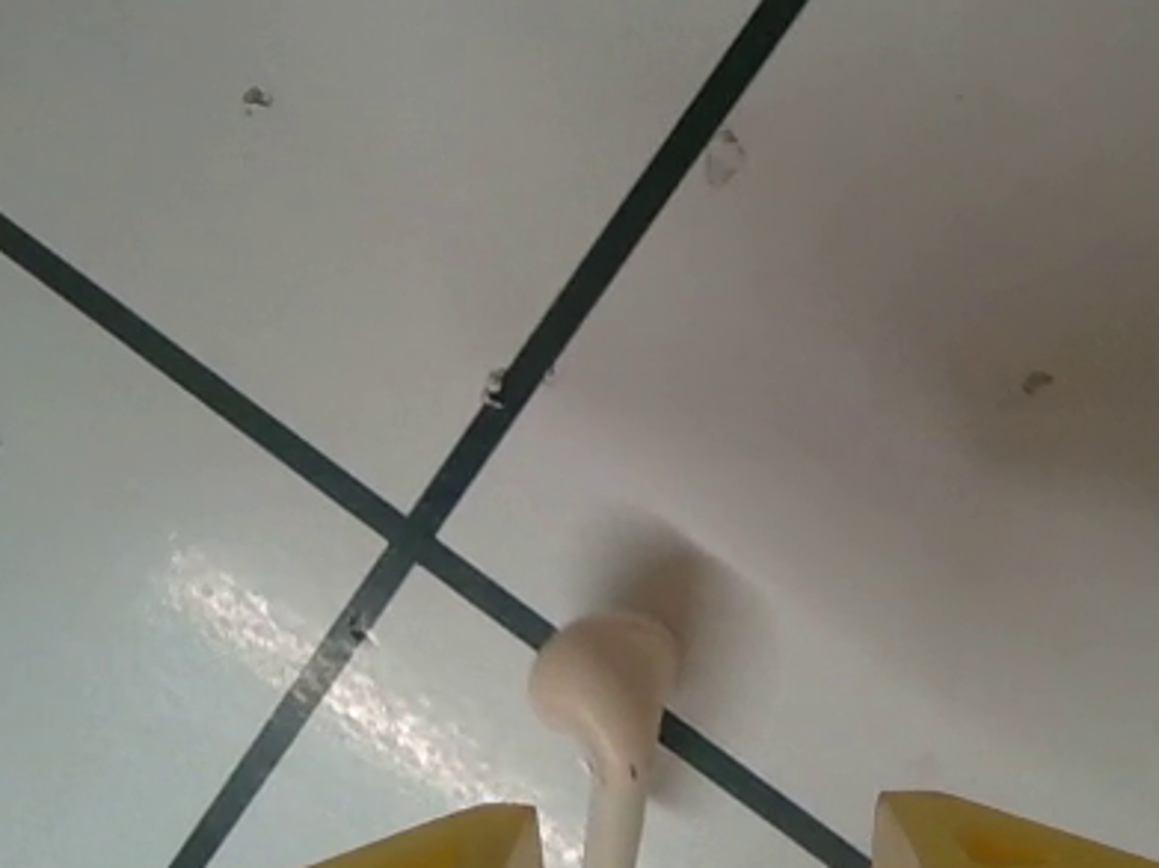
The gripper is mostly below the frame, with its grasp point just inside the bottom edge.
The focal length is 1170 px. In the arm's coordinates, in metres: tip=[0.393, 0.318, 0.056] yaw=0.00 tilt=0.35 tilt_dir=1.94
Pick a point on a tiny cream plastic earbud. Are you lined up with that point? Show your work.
Tiny cream plastic earbud: pixel (603, 679)
Spot straight below the gripper: (746, 680)
Gap right in the image ≈ -0.014 m
Gap up in the image ≈ 0.004 m
Image right, in the arm's axes = (cos(yaw), sin(yaw)) = (cos(0.00), sin(0.00)) = (1.000, 0.000)
Image up, in the arm's axes = (-sin(yaw), cos(yaw)) = (0.000, 1.000)
Move = gap right * image right + gap up * image up = -0.014 * (1.000, 0.000) + 0.004 * (0.000, 1.000) = (-0.014, 0.004) m
New position = tip + move = (0.393, 0.318) + (-0.014, 0.004) = (0.379, 0.322) m
Distance to move = sqrt((-0.014)^2 + 0.004^2) = 0.015 m
Lined up (within 0.02 m)? 0.015 < 0.02, so yes
